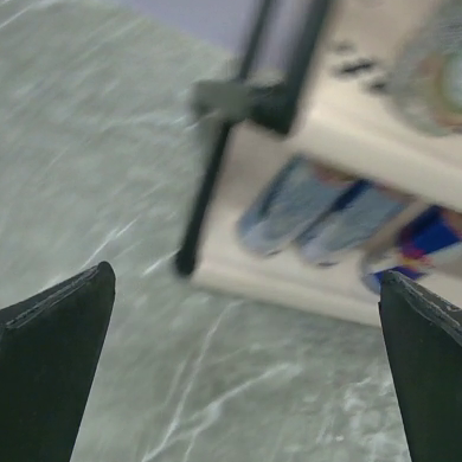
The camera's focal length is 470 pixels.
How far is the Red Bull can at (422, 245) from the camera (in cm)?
41.5
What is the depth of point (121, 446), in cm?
34.2
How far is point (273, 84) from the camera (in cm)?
25.2
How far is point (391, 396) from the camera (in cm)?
46.1
